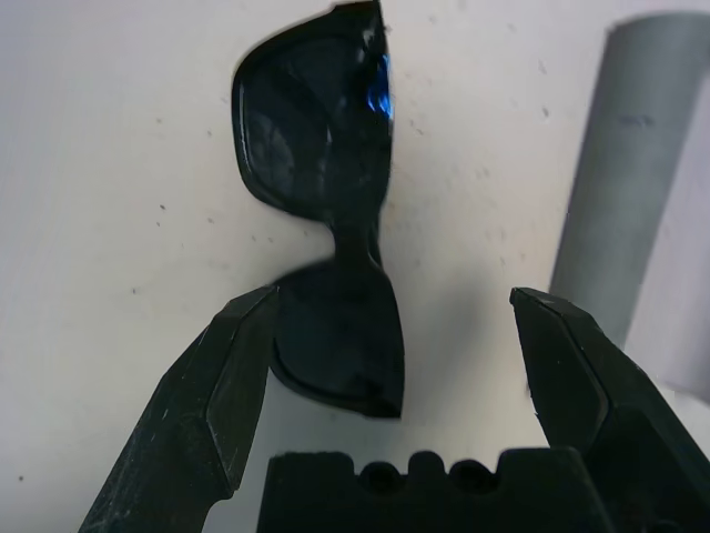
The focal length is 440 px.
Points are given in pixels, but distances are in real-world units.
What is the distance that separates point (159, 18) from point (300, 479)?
140 millimetres

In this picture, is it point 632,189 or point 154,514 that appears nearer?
point 154,514

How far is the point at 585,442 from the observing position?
0.083 metres

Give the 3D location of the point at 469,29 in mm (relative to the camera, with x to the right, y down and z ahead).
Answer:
(42, -83, 154)

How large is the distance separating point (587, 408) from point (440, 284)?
103 millimetres

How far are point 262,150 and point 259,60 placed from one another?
0.028 m

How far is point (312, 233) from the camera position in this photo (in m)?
0.166

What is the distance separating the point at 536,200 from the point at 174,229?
142mm

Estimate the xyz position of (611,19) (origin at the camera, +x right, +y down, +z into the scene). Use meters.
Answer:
(0.098, -0.091, 0.162)

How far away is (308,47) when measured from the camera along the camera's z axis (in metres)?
0.138

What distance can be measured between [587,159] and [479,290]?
6.8cm

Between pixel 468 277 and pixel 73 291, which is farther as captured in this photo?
pixel 468 277

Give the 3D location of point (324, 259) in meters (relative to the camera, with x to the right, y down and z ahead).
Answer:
(-0.010, -0.002, 0.170)

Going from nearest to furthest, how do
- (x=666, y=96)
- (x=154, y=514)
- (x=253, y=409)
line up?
(x=154, y=514)
(x=253, y=409)
(x=666, y=96)

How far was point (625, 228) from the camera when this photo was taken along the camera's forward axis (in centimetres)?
16.4

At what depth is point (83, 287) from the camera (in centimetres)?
15.6

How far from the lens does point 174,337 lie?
16.9cm

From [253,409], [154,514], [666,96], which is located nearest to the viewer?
[154,514]

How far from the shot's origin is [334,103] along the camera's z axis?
0.466ft

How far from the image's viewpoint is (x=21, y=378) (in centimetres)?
16.3

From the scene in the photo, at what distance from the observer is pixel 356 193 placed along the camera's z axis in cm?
15.6

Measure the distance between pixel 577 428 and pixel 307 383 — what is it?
11.7cm

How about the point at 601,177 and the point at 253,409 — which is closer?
the point at 253,409
